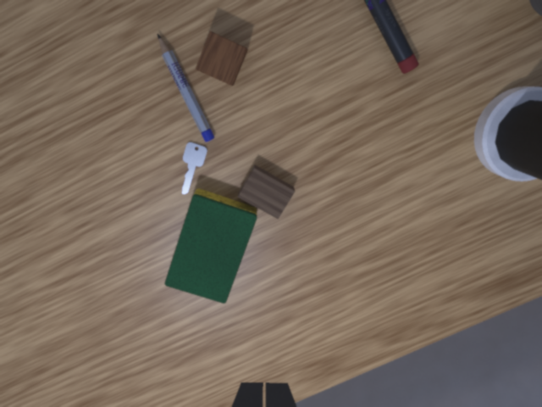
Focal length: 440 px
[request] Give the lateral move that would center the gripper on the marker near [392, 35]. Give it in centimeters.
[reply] Right by 11.4cm.
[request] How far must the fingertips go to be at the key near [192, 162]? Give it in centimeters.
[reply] 32.1cm.
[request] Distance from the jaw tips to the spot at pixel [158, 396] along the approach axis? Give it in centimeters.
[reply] 30.4cm.
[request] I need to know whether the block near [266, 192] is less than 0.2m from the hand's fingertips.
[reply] No.
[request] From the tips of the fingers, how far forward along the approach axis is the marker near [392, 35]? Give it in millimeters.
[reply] 307mm.
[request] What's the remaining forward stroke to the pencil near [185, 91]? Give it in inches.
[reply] 12.1in.
